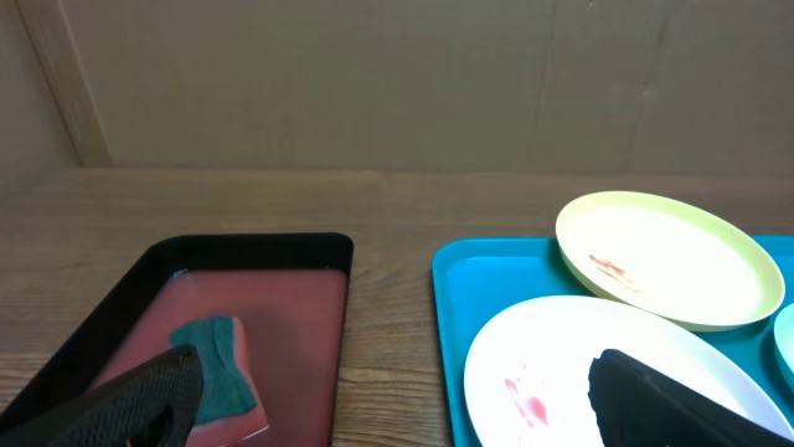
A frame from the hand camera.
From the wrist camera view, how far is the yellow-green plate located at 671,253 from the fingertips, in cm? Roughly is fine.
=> 41 cm
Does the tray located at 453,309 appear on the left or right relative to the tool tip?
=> right
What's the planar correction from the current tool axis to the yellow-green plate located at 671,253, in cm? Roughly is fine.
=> right by 27 cm, down by 13 cm
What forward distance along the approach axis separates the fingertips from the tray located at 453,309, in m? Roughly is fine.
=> 0.21 m
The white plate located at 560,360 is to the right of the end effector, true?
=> yes
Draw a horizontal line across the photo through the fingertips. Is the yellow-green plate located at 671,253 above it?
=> yes
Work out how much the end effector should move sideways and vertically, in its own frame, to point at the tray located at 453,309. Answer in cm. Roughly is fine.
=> right by 5 cm, down by 14 cm
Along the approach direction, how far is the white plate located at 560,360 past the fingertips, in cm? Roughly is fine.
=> 15 cm
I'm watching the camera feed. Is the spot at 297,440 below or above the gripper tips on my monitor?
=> below
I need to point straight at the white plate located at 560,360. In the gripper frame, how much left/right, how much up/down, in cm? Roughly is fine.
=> right by 12 cm, down by 14 cm
